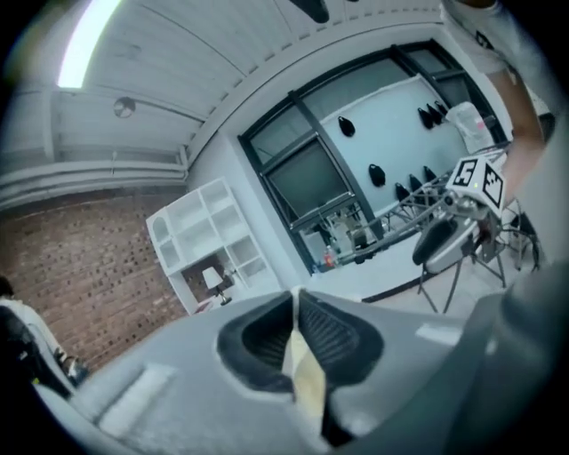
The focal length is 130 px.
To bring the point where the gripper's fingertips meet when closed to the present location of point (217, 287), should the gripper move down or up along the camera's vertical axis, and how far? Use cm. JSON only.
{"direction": "down", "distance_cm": 54.9}

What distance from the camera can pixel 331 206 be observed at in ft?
4.668

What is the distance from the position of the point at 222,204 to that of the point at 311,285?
1.400m

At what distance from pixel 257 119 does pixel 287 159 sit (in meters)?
0.751

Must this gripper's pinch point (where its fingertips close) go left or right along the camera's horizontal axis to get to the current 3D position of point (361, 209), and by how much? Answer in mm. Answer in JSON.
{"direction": "right", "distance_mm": 715}

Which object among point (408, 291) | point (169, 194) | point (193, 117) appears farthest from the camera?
point (169, 194)

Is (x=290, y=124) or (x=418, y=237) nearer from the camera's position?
(x=418, y=237)

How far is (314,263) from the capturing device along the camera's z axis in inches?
70.74

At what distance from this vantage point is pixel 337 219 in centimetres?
160.8

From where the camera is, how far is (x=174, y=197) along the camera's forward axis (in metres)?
1.621

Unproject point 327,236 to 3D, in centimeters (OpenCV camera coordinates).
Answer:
(46.0, 13.9, 172.1)

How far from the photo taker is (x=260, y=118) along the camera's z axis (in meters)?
1.513

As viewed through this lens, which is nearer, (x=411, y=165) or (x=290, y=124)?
(x=411, y=165)

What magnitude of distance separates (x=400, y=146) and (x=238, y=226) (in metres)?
1.968

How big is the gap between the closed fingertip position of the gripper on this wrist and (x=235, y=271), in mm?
1370

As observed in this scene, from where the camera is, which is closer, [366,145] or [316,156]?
[366,145]

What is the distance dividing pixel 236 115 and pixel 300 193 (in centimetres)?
129.6

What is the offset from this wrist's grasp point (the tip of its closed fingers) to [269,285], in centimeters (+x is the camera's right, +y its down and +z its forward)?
(-20.1, 46.1, 98.8)

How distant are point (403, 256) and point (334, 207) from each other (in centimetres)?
86.2

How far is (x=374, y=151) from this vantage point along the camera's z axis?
3.936 ft

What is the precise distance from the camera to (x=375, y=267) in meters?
1.199

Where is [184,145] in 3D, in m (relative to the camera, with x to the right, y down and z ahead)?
(-1.587, -1.195, 1.498)

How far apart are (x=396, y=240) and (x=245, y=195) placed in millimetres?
1778

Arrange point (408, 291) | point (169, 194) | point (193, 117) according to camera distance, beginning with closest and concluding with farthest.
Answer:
point (408, 291)
point (193, 117)
point (169, 194)

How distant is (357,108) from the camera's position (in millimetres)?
1136

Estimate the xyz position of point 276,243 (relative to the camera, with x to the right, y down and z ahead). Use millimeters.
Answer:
(-174, 182, 1436)

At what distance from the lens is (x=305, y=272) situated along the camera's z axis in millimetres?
1589
